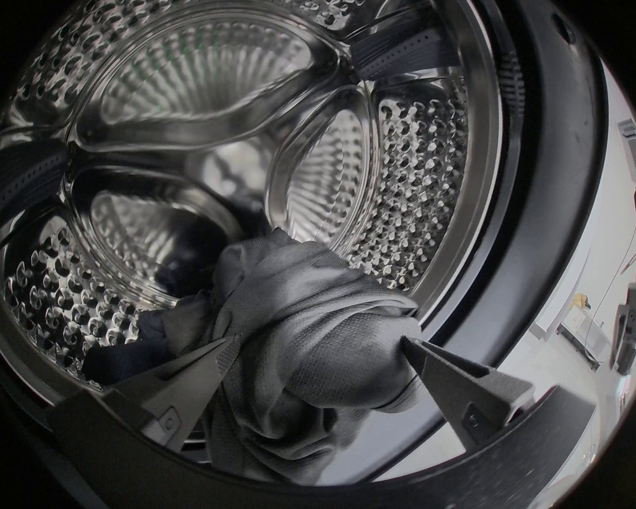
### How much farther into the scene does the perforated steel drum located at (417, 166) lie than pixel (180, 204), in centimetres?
2.8 centimeters

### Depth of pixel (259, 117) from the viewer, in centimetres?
15.6 centimeters

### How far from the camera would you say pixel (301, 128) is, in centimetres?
18.7 centimeters

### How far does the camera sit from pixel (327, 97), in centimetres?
18.2 centimeters

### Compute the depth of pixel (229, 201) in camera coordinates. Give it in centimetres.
18.9 centimeters

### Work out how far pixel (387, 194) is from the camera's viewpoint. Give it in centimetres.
24.8 centimeters

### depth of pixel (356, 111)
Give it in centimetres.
20.8 centimeters

